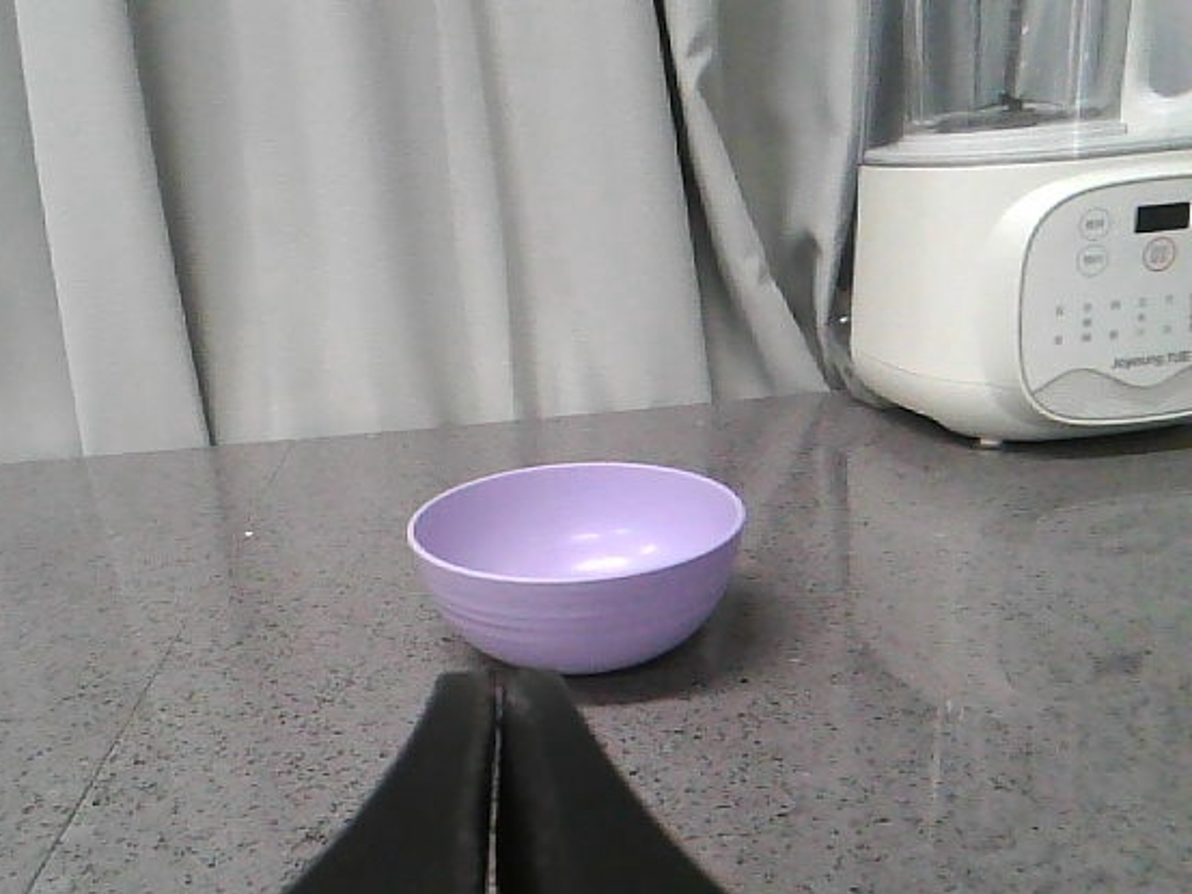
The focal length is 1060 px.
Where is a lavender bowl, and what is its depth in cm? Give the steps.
Pixel: (548, 597)
Opposite edges: (419, 568), (731, 568)
Apparent size = 731 - 419 = 312 px
True size ≈ 11.5 cm
Depth = focal length · true size / apparent size = 1060 · 11.5 / 312 = 39.1 cm
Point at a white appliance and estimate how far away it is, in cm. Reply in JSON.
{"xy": [1022, 278], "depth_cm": 57.0}
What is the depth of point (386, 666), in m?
0.43
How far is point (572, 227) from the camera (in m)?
0.78
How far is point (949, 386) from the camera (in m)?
0.63
